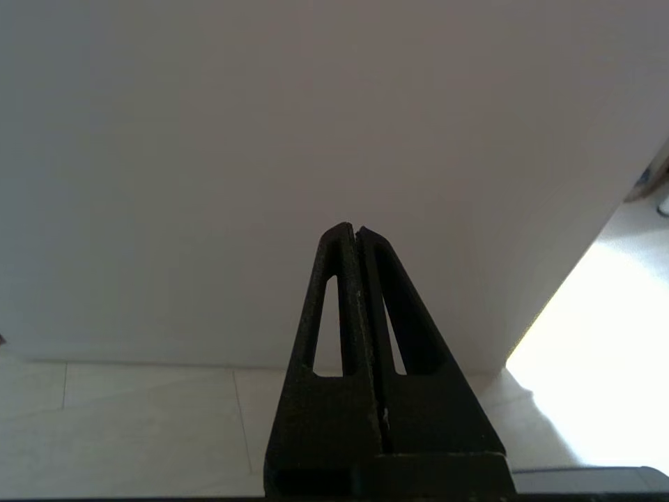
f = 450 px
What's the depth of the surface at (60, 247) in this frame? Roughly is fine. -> 24 inches.
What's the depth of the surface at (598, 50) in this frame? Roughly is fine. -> 17 inches.
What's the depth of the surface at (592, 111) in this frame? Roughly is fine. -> 19 inches.
